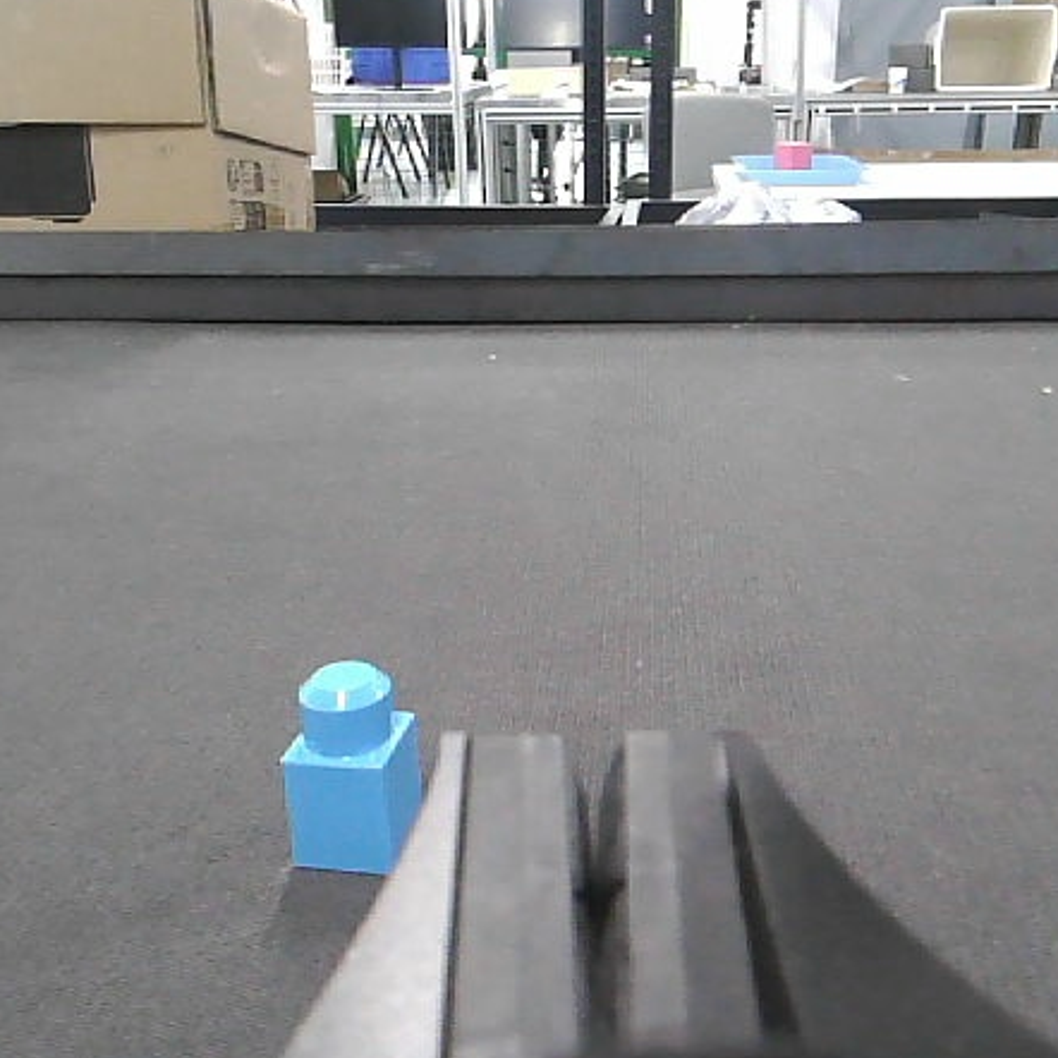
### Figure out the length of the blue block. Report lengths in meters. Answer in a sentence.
I'd guess 0.064 m.

